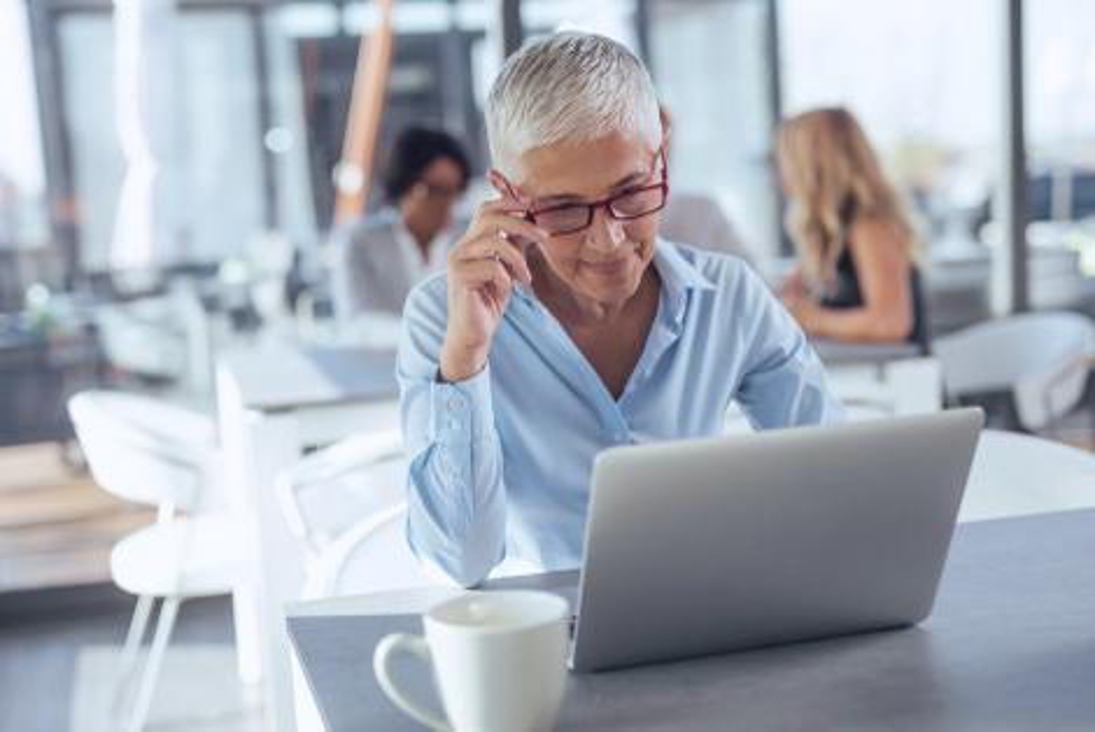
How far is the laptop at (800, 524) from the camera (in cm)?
95.3
